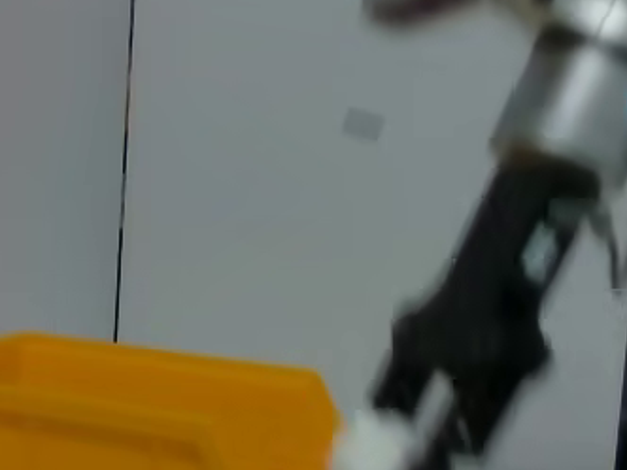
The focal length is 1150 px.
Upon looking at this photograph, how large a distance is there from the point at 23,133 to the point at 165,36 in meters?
0.181

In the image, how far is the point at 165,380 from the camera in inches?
24.01

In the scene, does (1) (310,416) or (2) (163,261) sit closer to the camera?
(1) (310,416)

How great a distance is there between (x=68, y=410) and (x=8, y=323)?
334mm

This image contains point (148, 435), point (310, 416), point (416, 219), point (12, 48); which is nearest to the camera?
point (148, 435)

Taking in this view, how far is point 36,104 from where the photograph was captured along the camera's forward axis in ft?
2.674

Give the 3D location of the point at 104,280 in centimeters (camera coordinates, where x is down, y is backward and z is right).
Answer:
(3.7, -93.2, -17.1)

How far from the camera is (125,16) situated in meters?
0.930

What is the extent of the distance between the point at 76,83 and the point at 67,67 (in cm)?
1.8

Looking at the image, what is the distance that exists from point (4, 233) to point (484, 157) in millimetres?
355

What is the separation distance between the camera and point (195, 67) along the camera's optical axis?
931 millimetres

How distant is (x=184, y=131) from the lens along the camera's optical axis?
93.6 cm

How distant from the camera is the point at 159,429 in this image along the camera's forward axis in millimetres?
474

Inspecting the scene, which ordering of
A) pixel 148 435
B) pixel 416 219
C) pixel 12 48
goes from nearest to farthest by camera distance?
1. pixel 148 435
2. pixel 12 48
3. pixel 416 219

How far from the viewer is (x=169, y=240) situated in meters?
0.946

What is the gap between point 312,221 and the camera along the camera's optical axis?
2.992 feet

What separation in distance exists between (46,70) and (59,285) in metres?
0.163

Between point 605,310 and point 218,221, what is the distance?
30.3cm

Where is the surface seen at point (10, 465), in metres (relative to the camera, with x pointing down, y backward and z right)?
(0.104, -0.505, -0.136)

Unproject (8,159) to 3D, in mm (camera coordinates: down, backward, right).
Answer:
(-53, -787, -211)

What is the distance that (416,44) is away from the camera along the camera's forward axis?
2.896 feet

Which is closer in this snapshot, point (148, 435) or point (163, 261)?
point (148, 435)

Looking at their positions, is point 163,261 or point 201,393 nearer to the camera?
point 201,393
